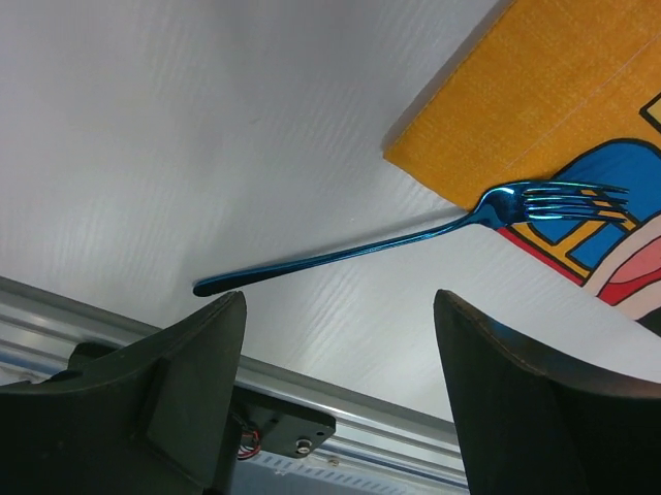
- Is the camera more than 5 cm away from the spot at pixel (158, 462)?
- Yes.
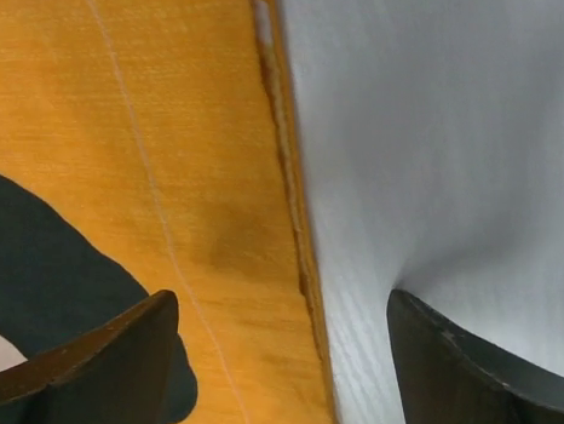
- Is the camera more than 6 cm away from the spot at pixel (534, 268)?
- Yes.
